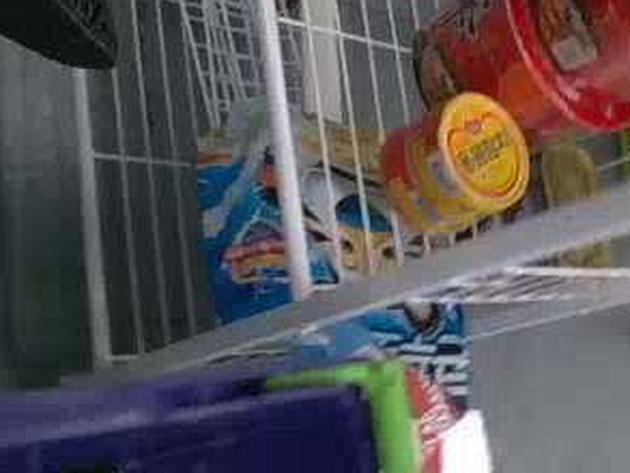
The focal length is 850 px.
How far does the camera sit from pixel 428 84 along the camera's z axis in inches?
22.56

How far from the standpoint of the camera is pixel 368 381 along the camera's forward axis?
0.976 ft

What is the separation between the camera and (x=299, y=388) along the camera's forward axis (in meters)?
0.285

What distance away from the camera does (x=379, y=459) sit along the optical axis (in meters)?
0.304

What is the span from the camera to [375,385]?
0.301 metres

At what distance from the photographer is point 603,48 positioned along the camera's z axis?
47.6 cm
